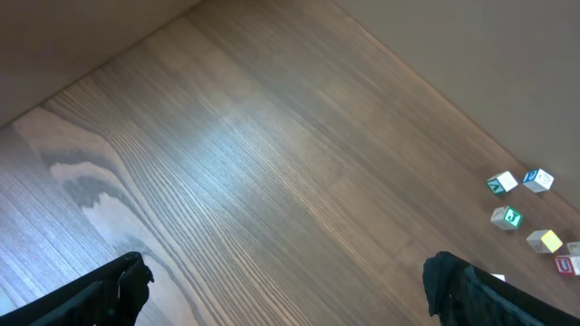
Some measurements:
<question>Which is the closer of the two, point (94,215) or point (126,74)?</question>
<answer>point (94,215)</answer>
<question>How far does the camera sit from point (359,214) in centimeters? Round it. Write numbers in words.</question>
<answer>fifty-two centimetres</answer>
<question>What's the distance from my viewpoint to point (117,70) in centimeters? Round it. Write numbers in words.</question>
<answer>fifty-seven centimetres</answer>
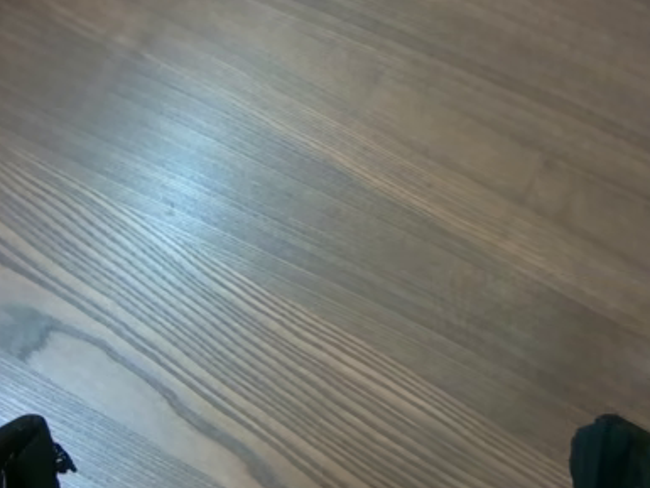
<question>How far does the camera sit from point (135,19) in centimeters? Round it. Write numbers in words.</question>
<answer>fifty-one centimetres</answer>
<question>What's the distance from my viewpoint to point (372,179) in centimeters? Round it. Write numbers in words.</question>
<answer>forty-eight centimetres</answer>
